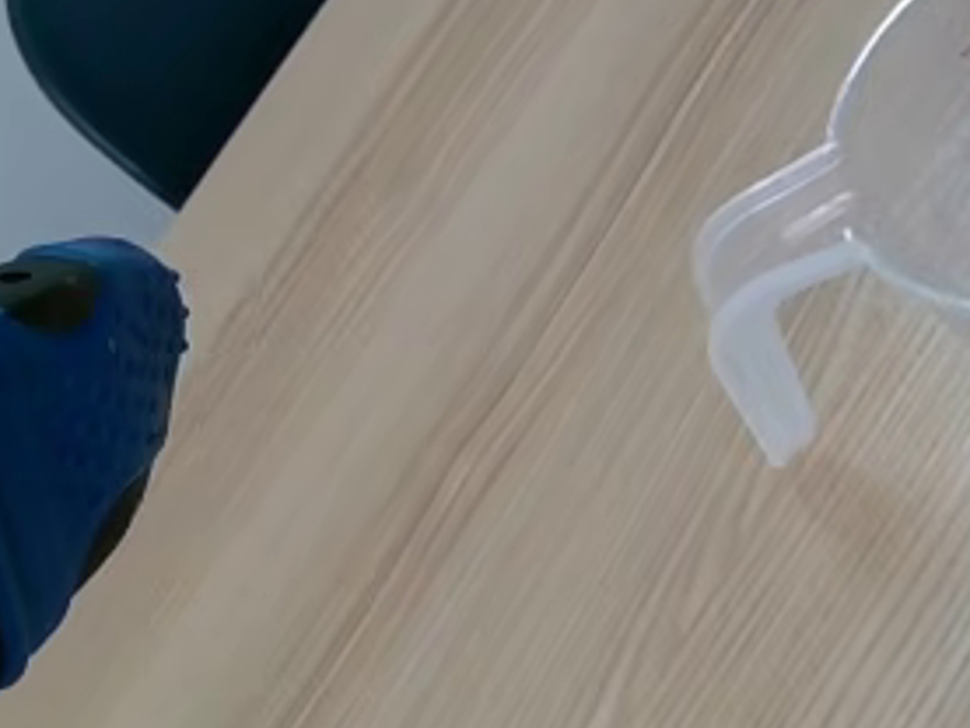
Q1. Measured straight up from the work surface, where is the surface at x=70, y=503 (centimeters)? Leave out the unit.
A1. 23.8

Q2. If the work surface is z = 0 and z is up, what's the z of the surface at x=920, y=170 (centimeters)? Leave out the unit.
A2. 5.7

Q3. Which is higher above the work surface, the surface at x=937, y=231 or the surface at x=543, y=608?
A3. surface at x=937, y=231

